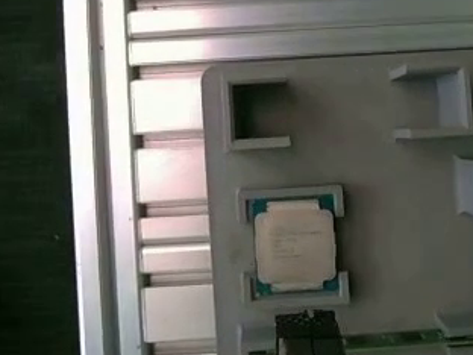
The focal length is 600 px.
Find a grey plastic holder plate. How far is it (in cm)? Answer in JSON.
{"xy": [417, 258], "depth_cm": 34.2}
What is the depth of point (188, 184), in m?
0.35
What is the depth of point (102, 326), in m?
0.34
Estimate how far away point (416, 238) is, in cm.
34.2
